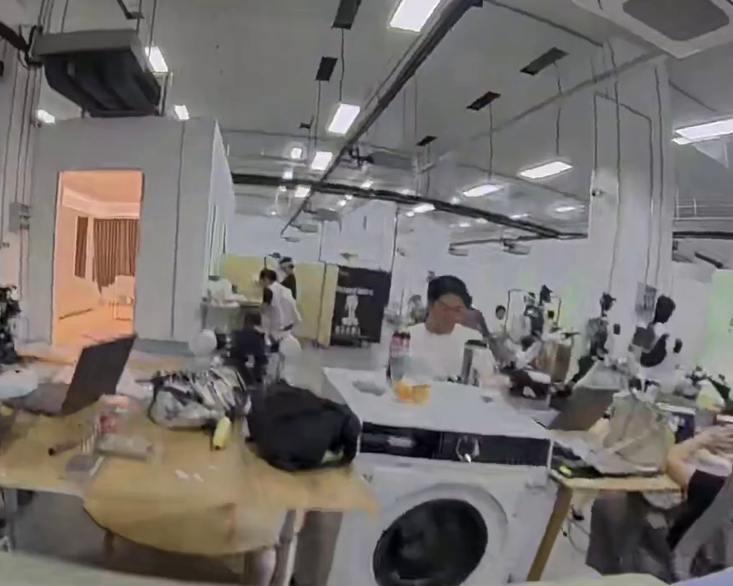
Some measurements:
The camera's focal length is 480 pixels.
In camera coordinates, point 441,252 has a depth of 817cm.
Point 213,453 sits 96cm from the camera.
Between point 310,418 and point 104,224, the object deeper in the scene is point 104,224.
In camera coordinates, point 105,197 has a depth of 546cm.
